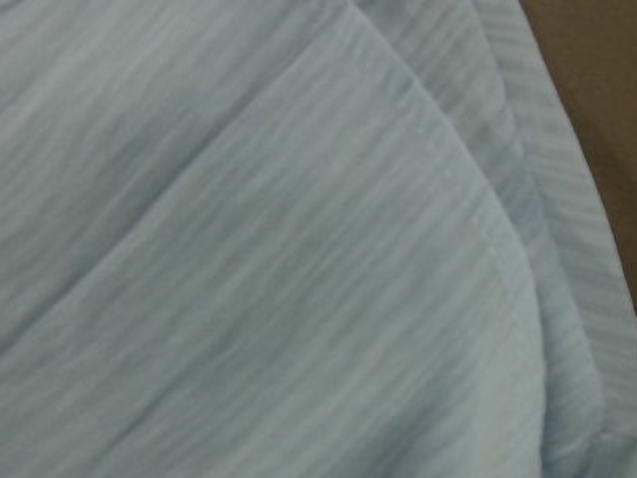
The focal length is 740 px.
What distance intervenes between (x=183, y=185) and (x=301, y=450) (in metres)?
0.065

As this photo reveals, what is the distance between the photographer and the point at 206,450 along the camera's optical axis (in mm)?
165

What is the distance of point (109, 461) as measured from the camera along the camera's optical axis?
0.165 metres

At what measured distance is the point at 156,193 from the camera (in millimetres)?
173

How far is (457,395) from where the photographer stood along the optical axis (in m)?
0.158

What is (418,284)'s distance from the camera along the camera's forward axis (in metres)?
0.162

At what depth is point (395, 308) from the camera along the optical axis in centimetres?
16.3

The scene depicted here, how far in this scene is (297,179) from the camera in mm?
169

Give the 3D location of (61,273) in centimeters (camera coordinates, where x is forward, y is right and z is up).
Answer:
(17.3, -5.8, -0.8)

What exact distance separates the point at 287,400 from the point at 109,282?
49 mm

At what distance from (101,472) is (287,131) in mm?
85

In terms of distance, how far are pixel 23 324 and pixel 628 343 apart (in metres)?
0.134

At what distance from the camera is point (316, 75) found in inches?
6.68

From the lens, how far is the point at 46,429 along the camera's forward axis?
0.546 ft

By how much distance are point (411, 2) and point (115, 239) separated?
0.086 metres

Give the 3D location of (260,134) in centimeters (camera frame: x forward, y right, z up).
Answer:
(17.1, -1.3, 2.4)

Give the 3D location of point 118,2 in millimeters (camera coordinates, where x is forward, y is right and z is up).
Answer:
(179, -46, 55)

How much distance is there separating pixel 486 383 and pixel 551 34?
79mm

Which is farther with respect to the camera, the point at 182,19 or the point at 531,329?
the point at 182,19
